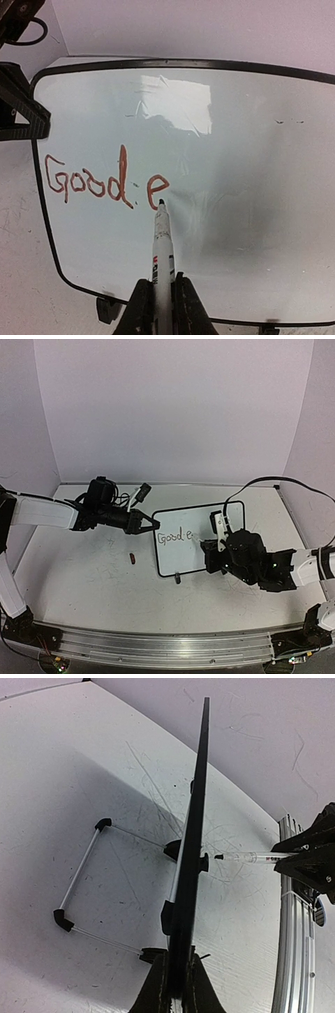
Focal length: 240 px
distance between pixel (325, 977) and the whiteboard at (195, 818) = 21 in
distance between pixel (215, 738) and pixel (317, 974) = 25 in
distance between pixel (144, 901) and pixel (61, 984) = 6 in
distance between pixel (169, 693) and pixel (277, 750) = 13 in
